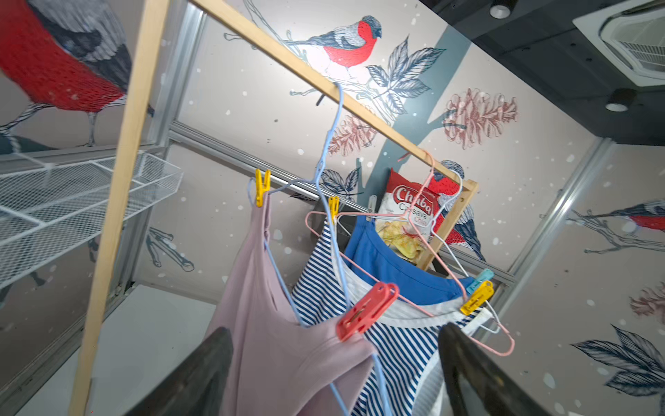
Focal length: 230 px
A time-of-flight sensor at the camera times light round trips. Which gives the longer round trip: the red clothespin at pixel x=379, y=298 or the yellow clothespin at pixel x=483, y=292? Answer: the yellow clothespin
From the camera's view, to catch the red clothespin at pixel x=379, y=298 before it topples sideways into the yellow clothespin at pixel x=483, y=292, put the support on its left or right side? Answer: right
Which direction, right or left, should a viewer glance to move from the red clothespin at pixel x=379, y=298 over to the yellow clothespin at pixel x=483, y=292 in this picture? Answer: right
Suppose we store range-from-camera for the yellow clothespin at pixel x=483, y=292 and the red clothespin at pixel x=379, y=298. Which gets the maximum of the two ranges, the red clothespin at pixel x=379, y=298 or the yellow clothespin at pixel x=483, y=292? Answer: the yellow clothespin
